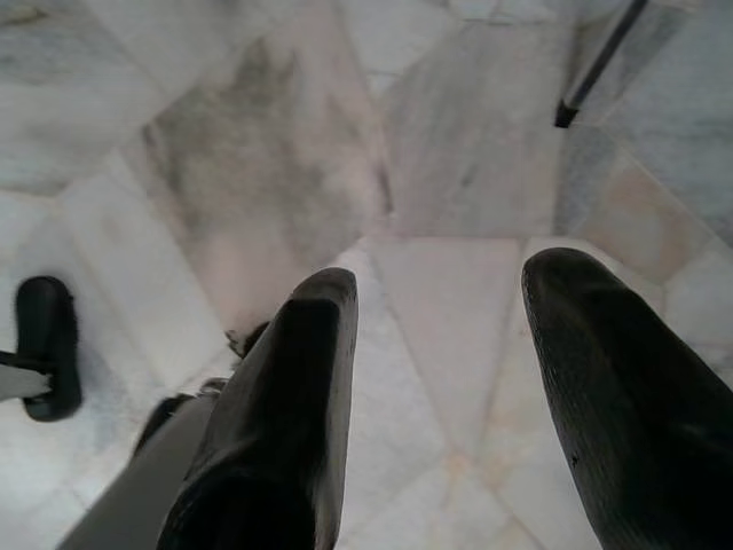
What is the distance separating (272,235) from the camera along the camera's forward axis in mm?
636

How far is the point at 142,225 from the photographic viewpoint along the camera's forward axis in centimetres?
62.2

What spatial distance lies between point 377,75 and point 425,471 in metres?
0.566

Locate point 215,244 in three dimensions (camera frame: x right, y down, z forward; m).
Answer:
(-0.209, -0.034, 0.630)

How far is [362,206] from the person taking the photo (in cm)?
64.6

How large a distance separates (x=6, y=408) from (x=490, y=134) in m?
0.761

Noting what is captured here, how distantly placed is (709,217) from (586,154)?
215 mm

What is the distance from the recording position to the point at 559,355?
0.082m

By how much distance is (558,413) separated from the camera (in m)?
0.083

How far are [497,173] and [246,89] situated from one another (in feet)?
1.209

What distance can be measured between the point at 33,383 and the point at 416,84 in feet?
1.973

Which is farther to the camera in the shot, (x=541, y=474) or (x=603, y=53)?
(x=541, y=474)

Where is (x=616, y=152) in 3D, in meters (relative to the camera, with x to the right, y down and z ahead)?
(0.363, -0.171, 0.677)

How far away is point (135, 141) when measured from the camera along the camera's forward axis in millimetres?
619

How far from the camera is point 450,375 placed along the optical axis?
66.2 cm

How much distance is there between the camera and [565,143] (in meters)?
0.669

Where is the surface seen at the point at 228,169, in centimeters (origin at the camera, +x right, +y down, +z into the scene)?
(-19.1, -13.7, 62.9)

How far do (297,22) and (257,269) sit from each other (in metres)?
0.345

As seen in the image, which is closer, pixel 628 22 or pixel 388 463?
pixel 628 22

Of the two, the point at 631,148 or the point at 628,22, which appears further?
the point at 631,148

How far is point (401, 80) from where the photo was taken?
2.124ft
